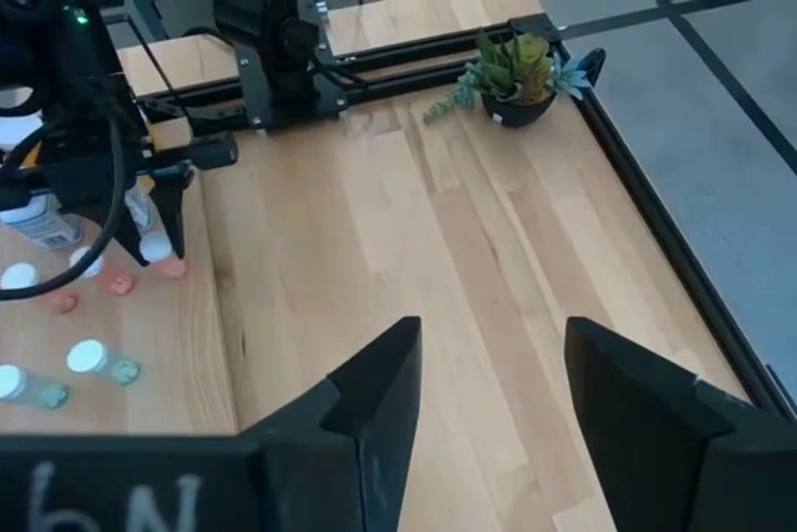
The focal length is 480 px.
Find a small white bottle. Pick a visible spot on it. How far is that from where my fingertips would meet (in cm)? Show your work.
Where the fingertips would meet: at (487, 345), depth ~ 10.9 cm
Small white bottle: at (90, 361), depth ~ 36.9 cm
Forward = object depth - fingertip depth = 36.9 - 10.9 = 26.0 cm
Right of the fingertips ~ -28.7 cm
Down from the fingertips ~ 5.8 cm
Total distance = sqrt(forward**2 + right**2 + down**2) = sqrt(26.0**2 + (-28.7)**2 + 5.8**2) = 39.2 cm
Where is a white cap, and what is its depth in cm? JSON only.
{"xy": [5, 382], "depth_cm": 35.8}
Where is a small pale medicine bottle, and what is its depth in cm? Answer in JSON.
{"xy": [107, 272], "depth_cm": 46.2}
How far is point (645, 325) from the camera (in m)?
0.522
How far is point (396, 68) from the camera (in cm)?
66.5
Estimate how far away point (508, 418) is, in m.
0.472
